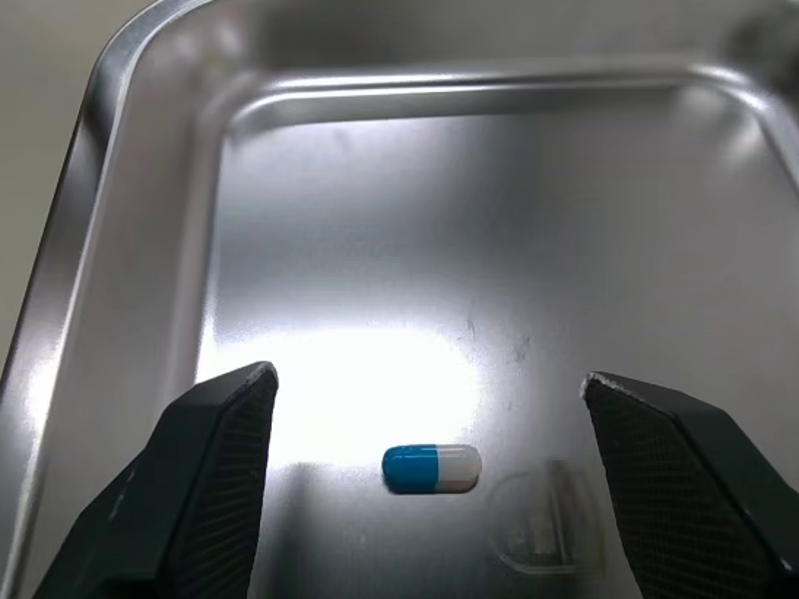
Seen from the camera, the blue-white capsule at [433, 468] lies at a depth of 0.115 m.
The longest side of the blue-white capsule at [433, 468] is approximately 0.020 m.
